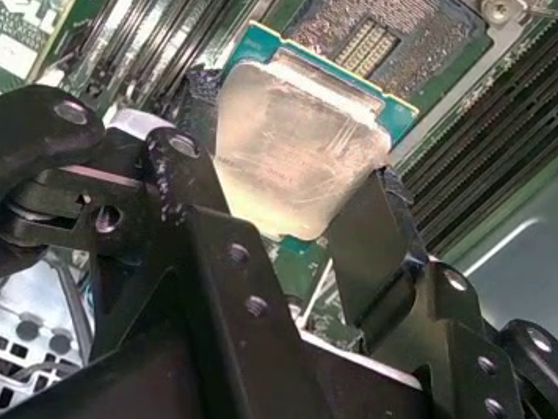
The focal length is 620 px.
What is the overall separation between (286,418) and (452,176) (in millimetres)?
181

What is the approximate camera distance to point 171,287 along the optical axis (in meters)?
0.09

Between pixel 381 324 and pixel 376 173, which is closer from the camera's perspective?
pixel 381 324

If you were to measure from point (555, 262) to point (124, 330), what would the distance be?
17.1 cm

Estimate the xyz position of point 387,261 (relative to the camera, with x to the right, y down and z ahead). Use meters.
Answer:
(0.023, 0.011, 0.134)

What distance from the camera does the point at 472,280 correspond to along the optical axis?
252 millimetres

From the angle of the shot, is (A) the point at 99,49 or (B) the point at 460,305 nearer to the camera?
(B) the point at 460,305

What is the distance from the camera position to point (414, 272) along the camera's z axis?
0.419 ft

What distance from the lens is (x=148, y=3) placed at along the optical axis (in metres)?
0.19

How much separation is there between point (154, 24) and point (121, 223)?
0.10m

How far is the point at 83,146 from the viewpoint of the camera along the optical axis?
0.10 meters

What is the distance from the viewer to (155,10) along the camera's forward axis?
7.54 inches

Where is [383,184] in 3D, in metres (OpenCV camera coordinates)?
(0.025, -0.006, 0.149)

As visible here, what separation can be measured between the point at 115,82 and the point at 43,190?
0.356 ft

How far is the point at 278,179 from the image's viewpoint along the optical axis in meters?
0.15

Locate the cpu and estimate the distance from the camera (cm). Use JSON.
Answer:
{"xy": [295, 138], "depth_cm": 14.8}

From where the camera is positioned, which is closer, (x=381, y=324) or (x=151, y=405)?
(x=151, y=405)

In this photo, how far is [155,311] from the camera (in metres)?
0.09
